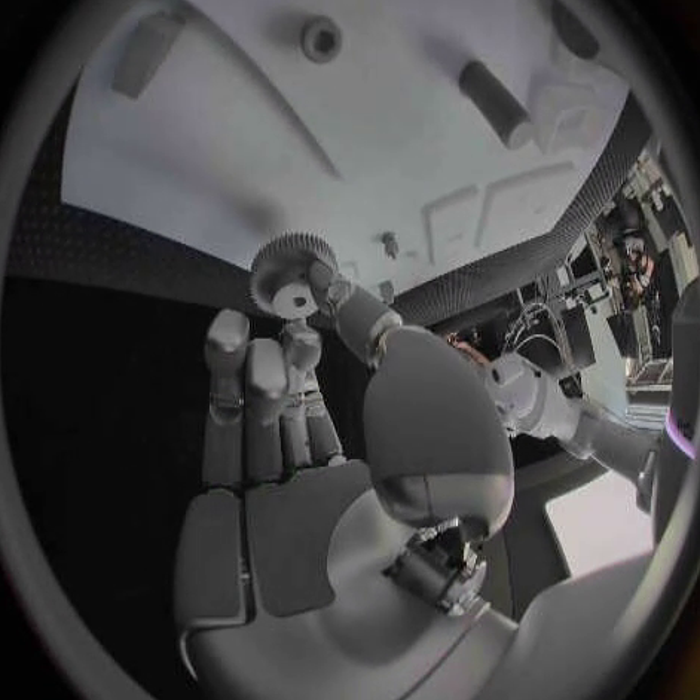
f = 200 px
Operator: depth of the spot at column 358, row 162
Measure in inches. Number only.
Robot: 3.6
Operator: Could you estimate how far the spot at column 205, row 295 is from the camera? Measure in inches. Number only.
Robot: 6.8
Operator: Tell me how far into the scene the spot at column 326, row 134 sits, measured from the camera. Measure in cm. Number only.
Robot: 7.1
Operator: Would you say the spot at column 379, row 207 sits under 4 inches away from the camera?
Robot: no
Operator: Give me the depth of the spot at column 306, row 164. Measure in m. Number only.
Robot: 0.094
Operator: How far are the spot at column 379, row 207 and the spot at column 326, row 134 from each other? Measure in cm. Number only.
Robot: 7.9
